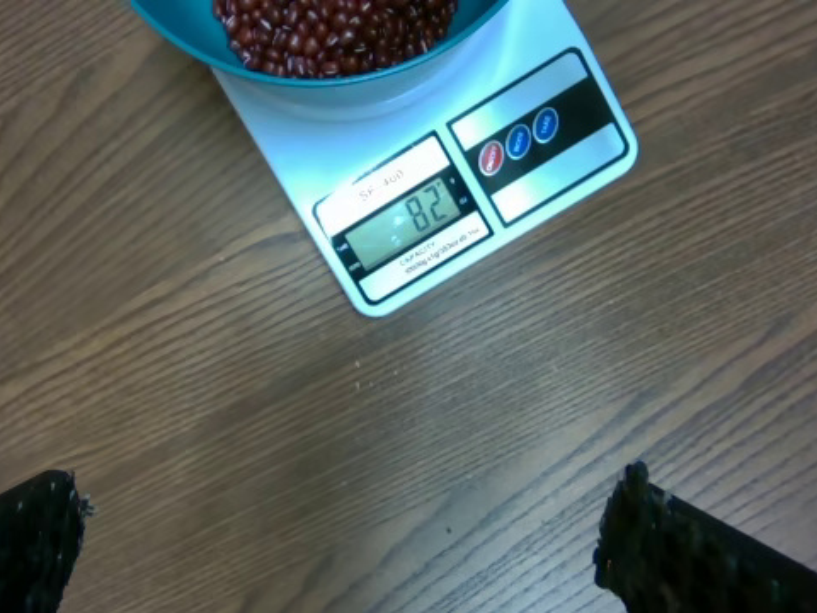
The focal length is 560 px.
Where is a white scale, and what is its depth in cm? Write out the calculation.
Pixel: (426, 171)
Edges: (292, 199), (580, 31)
Size in the image = √((580 − 292)² + (199 − 31)²) = 333 px
Actual size ≈ 15.1 cm
Distance from the camera = focal length × actual size / size in the image = 560 × 15.1 / 333 = 25.4 cm
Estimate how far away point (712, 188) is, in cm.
26.7
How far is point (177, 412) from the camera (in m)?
0.287
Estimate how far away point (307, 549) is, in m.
0.285
